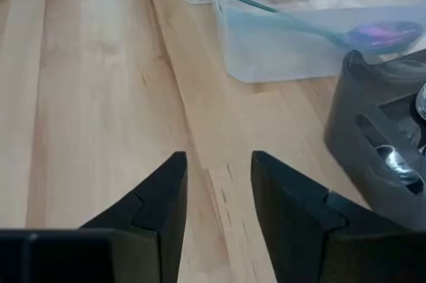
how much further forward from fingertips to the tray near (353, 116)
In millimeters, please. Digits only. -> 106
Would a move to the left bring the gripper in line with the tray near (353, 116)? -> no
